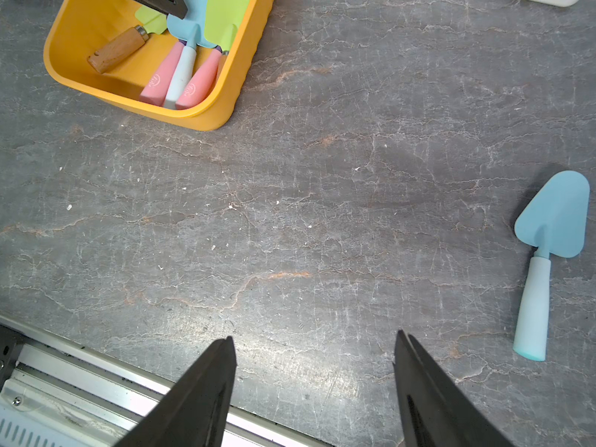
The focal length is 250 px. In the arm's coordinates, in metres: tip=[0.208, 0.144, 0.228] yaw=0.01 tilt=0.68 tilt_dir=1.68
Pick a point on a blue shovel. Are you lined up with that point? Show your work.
Blue shovel: at (549, 227)
Going straight down, the gripper lands at: (324, 300)
Error right in the image ≈ 0.262 m
Error up in the image ≈ 0.083 m
Image right, in the arm's axes = (cos(yaw), sin(yaw)) = (cos(0.01), sin(0.01)) = (1.000, 0.010)
Image up, in the arm's axes = (-sin(yaw), cos(yaw)) = (-0.010, 1.000)
Move = error right · image right + error up · image up = 0.262 · (1.000, 0.010) + 0.083 · (-0.010, 1.000) = (0.261, 0.086) m
New position = tip + move = (0.208, 0.144) + (0.261, 0.086) = (0.469, 0.230) m
Distance to move = √(0.261² + 0.086²) = 0.275 m
Lined up (within 0.02 m)? 0.275 ≥ 0.02, so no
